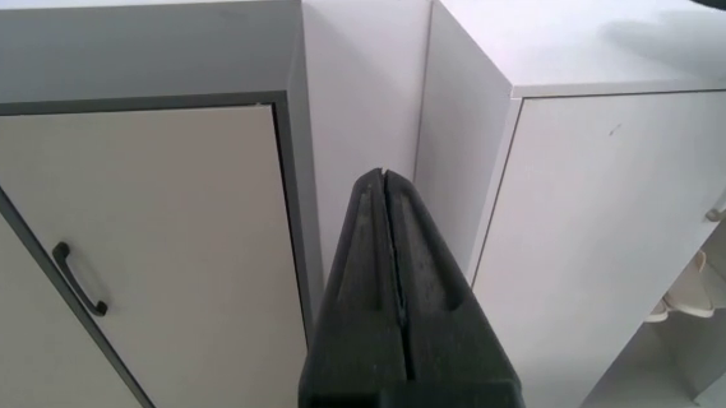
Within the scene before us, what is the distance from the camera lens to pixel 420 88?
0.58 meters

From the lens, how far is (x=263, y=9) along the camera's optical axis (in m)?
0.46

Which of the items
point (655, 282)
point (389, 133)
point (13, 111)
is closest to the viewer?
point (13, 111)

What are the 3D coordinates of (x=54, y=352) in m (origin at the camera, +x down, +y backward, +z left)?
(0.178, -0.481, 0.370)

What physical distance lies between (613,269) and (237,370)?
463mm

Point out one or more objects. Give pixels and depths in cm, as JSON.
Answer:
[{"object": "white slippers", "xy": [696, 301], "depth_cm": 60.1}]

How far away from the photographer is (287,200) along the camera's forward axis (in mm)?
371

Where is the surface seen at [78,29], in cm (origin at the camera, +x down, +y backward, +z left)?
(-18.2, -42.0, 29.8)

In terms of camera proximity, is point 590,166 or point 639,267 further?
point 639,267

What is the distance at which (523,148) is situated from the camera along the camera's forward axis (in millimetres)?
338

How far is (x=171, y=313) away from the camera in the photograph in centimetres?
45.1

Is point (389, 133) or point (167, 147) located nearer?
point (167, 147)

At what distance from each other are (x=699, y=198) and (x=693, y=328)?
448 millimetres

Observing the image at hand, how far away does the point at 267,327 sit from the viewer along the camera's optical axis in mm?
481

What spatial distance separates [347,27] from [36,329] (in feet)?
1.67

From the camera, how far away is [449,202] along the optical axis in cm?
48.2

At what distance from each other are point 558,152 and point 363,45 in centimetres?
29.8

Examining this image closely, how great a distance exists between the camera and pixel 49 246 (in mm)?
379
